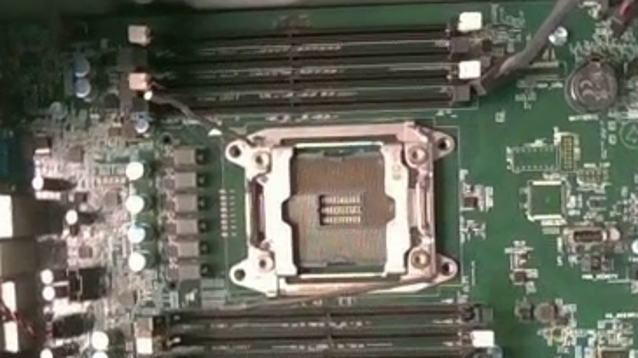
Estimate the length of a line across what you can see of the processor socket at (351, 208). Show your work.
Actual span ~ 8.4 cm
Edge pixels: (247, 212), (434, 206)
Apparent span = sqrt((434 - 247)**2 + (212 - 206)**2) = 187 px
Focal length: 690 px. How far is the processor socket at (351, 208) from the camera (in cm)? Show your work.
Depth = focal length * actual span / apparent span = 690 * 8.4 / 187 = 31.0 cm
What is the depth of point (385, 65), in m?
0.308
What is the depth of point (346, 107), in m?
0.310
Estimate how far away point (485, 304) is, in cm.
31.2
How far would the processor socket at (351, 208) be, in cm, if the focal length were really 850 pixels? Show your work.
Depth = focal length * actual span / apparent span = 850 * 8.4 / 187 = 38.2 cm
